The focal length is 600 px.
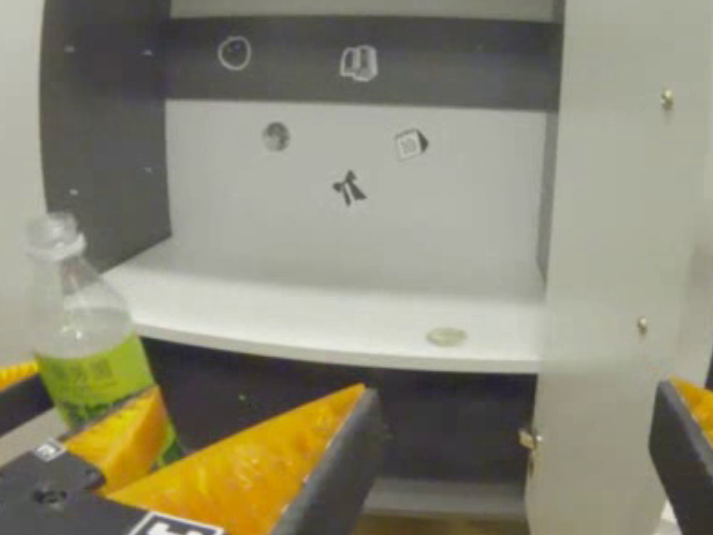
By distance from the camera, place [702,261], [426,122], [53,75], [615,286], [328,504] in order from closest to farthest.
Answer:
[328,504] → [702,261] → [615,286] → [53,75] → [426,122]

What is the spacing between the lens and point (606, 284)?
0.27 m

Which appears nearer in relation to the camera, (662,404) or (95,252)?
(662,404)

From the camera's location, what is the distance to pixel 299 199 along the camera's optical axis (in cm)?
75.5

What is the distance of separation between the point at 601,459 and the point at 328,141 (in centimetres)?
55.6

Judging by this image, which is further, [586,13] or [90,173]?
[90,173]

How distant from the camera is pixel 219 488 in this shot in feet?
0.36

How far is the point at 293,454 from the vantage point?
12.5 cm

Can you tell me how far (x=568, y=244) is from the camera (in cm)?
37.4

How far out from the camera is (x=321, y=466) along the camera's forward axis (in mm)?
119

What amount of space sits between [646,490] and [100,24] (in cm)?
65.0

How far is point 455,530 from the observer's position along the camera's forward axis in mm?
620

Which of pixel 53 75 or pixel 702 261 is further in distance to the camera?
pixel 53 75

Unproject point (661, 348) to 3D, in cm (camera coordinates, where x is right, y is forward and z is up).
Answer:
(10.9, 19.3, -3.8)

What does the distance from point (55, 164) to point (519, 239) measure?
0.55 m

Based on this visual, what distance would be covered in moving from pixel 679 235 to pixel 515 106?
52.9cm

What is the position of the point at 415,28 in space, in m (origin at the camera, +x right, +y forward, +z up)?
(0.062, 0.641, 0.322)

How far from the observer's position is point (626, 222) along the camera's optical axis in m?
0.24

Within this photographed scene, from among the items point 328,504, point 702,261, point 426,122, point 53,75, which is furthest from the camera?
point 426,122

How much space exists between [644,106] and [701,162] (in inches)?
2.56

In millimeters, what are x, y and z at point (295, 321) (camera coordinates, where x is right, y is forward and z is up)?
(-59, 554, -59)

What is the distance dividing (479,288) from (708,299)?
480mm

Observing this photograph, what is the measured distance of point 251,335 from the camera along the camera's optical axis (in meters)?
0.52
